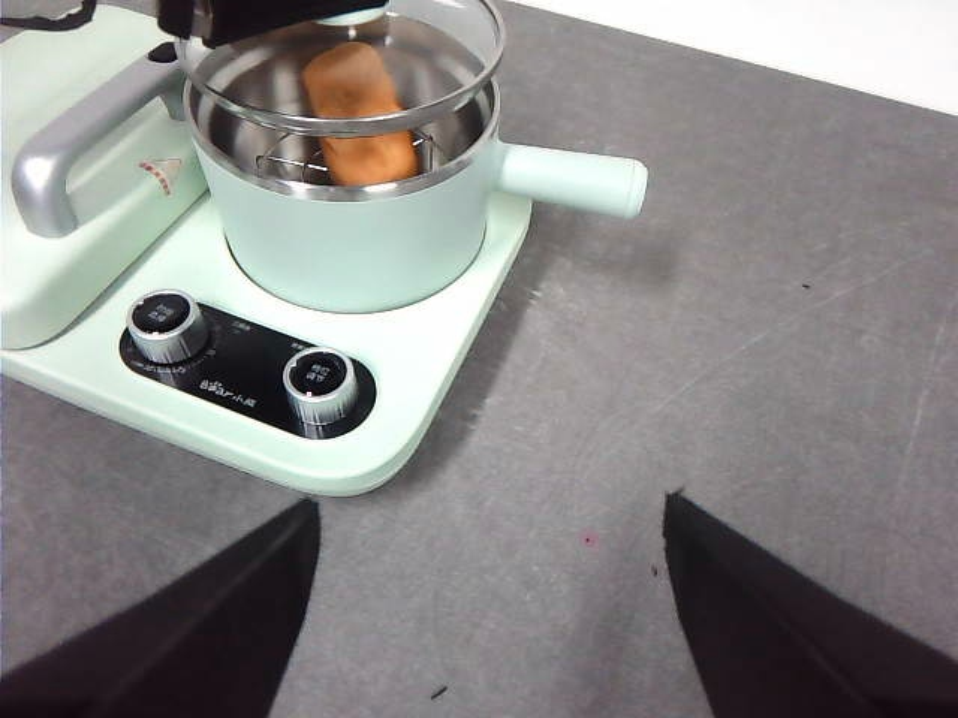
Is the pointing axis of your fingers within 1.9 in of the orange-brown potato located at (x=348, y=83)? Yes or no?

no

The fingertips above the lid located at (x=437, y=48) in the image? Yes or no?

no

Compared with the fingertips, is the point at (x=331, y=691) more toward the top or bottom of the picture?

bottom

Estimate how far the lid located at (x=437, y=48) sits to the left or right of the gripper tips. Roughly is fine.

3 cm left

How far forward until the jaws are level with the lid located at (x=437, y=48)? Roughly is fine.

30 cm

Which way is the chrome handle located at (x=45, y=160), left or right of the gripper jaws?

left

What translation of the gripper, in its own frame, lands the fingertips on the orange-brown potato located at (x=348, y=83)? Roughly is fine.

8 cm left / 8 cm up / 28 cm forward

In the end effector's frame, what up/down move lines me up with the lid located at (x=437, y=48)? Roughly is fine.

10 cm up

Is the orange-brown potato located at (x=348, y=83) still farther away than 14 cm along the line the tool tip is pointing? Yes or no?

yes

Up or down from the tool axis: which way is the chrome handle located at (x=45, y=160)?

up

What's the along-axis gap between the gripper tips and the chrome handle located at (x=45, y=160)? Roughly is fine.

23 cm

